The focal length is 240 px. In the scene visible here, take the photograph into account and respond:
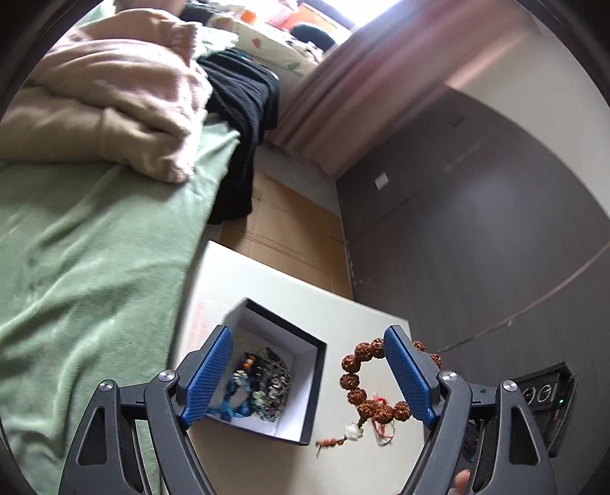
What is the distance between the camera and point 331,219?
55.53 inches

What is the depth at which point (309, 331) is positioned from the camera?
0.313 m

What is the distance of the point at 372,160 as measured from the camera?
4.735 feet

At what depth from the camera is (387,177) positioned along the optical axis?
125.3 cm

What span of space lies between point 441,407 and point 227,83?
680mm

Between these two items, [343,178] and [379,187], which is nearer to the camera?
[379,187]

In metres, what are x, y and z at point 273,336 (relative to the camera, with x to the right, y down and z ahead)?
(-0.036, 0.078, 0.247)

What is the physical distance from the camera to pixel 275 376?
0.226 m

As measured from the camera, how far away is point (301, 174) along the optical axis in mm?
1474

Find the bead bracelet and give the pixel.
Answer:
[375, 385]

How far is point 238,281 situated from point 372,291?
0.881m

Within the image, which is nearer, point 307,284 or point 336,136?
point 307,284

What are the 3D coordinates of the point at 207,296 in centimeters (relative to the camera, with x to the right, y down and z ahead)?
(-11.1, 3.5, 24.5)

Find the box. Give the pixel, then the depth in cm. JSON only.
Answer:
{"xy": [310, 380], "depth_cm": 22.0}

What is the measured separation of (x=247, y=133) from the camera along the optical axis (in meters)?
0.509

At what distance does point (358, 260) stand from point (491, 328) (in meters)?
0.771

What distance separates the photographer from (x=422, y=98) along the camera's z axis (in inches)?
42.95

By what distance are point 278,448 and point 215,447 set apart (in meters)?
0.071

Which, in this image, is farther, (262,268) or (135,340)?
(262,268)
